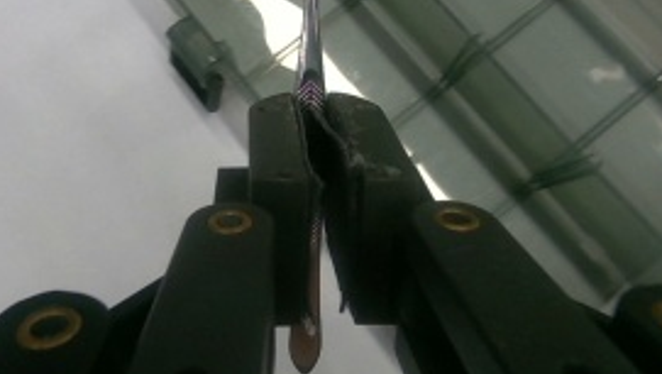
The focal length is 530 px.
The spot at (472, 15) is at a depth of 20.8 centimetres.
Between the spot at (433, 279) and the spot at (196, 182), the one that comes first in depth is the spot at (433, 279).
Of the spot at (438, 191) and the spot at (235, 255), the shallower in depth is the spot at (235, 255).
The spot at (291, 25) sits 20.6 centimetres from the camera.
Relative to the camera, the spot at (167, 152) sits at a depth of 19.9 centimetres.
Taking depth into account, the spot at (291, 25) and the spot at (167, 152) are 7.0 centimetres apart.
